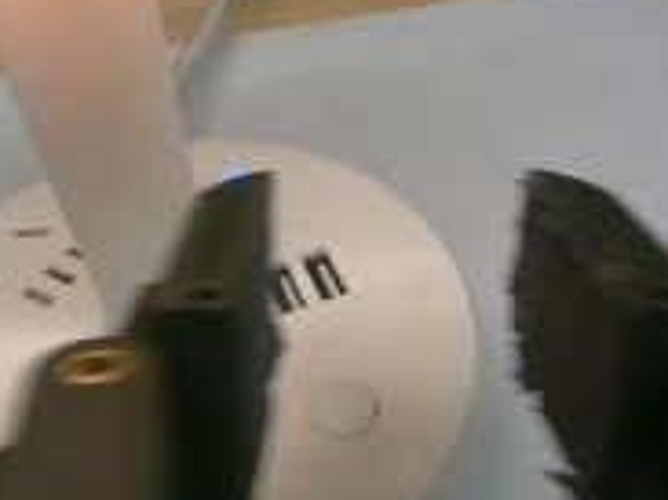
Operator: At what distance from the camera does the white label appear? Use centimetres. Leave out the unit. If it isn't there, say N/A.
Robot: N/A
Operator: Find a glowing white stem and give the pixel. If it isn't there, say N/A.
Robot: (41, 9)
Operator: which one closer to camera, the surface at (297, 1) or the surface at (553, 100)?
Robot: surface at (553, 100)
